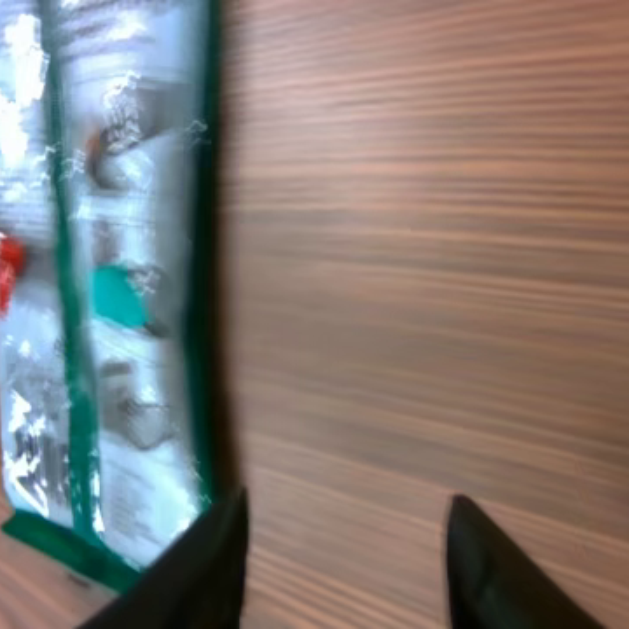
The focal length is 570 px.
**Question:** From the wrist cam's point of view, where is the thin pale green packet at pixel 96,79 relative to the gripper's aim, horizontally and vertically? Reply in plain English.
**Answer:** In its own frame, the gripper should go toward the thin pale green packet at pixel 96,79 by 86 millimetres left and 64 millimetres up.

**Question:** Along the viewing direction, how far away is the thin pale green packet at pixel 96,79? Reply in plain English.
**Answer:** The camera depth at the thin pale green packet at pixel 96,79 is 193 millimetres.

